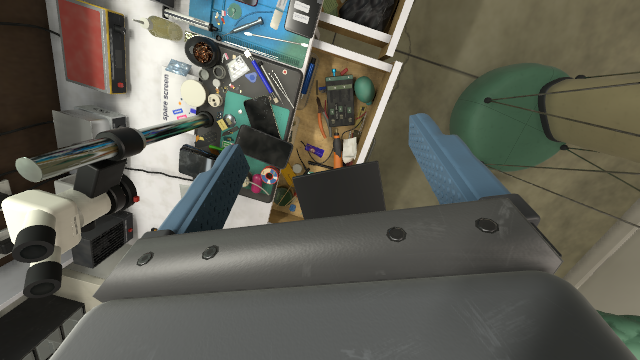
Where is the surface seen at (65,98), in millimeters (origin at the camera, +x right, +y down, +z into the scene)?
(-744, -238, 694)

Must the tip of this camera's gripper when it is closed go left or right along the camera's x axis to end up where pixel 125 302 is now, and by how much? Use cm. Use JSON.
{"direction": "left", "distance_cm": 5.0}

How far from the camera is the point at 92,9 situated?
21.35 inches

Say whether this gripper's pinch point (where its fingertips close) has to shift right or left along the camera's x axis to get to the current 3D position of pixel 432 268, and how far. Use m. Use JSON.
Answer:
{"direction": "right", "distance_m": 0.022}

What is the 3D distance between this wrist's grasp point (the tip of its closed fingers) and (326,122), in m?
0.656

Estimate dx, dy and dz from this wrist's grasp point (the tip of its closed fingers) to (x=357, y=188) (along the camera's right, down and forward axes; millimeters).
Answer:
(32, 31, 65)

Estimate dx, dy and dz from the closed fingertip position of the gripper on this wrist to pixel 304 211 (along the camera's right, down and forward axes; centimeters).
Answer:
(-1.7, 5.3, 7.8)

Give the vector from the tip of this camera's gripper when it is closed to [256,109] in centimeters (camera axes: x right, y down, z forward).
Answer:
(-17.2, -16.6, 48.4)

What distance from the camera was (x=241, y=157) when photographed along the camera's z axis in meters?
0.152

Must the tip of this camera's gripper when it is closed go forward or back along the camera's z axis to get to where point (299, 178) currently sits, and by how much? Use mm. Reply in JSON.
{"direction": "forward", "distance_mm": 66}

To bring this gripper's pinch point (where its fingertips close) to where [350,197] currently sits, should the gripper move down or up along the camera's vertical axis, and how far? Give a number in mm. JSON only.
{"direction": "down", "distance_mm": 39}

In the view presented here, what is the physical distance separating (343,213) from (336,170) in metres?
0.044

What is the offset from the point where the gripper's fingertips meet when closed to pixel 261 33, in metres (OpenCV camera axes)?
(-0.147, -0.340, 0.438)

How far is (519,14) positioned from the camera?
1143 mm

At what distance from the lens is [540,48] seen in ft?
3.899

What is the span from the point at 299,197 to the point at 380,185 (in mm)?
75

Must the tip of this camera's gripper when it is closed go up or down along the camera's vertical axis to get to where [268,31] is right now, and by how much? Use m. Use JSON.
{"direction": "up", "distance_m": 0.344}

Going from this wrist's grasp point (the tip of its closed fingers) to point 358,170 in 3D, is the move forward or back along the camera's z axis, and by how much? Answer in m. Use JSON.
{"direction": "forward", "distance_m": 0.059}

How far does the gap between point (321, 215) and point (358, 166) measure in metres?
0.060

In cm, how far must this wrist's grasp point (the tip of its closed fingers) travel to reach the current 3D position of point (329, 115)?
63.4
